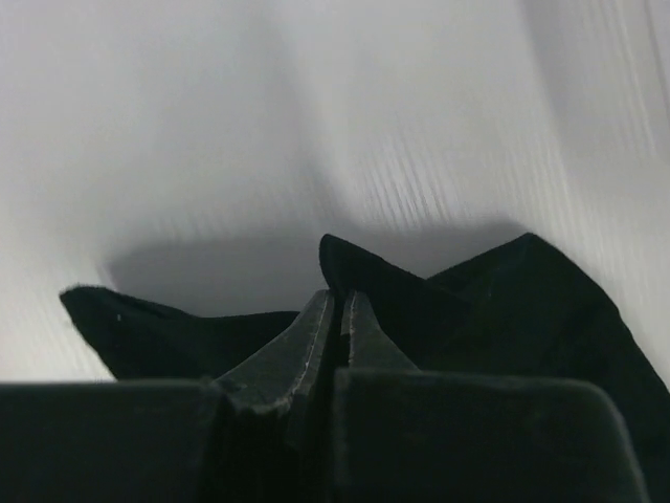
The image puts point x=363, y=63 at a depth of 7.2 in.
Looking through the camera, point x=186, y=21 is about 7.1 in away.
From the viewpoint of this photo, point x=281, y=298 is 8.0 in away.
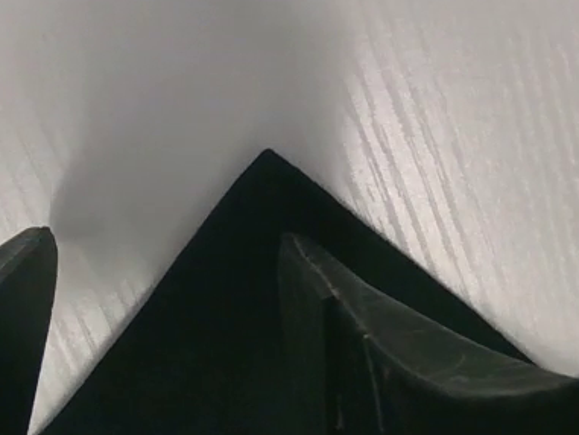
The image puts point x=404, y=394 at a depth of 2.6 in.
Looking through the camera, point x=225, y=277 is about 6.2 in away.
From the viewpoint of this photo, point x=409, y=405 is 2.6 in away.
